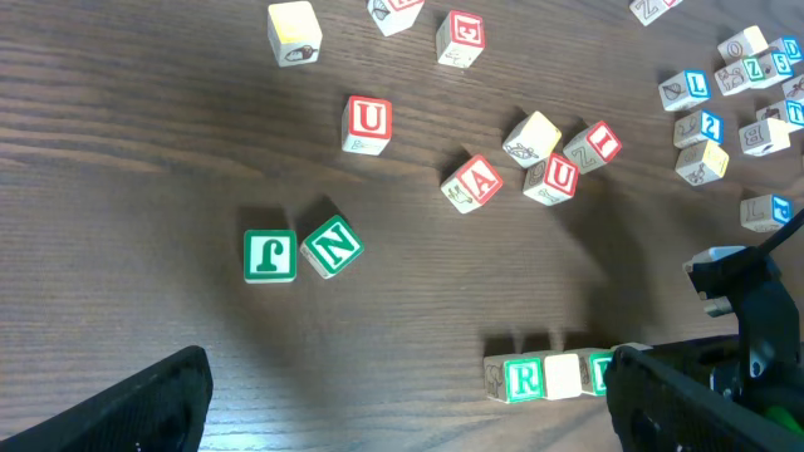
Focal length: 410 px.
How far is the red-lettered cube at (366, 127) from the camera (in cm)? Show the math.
Actual size ≈ 3.9 cm
Edges: (366, 98), (366, 153)
Size in pixels = 153 - 98 = 55 px
Depth = focal length * actual size / size in pixels = 410 * 3.9 / 55 = 29.1 cm
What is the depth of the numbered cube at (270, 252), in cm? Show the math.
Actual size ≈ 3.1 cm
Edges: (270, 230), (270, 281)
Size in pixels = 281 - 230 = 51 px
Depth = focal length * actual size / size in pixels = 410 * 3.1 / 51 = 24.9 cm
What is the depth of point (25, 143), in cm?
24.2
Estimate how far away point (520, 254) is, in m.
0.339
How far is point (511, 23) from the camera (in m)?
0.388
